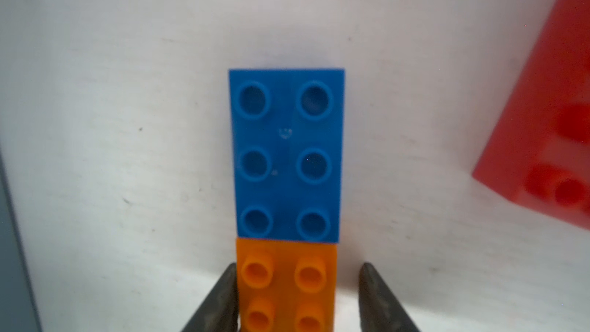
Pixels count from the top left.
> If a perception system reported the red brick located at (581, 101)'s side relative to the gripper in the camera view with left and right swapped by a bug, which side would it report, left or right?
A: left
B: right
A
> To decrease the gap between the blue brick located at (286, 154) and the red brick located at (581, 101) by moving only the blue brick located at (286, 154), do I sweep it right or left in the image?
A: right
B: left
A
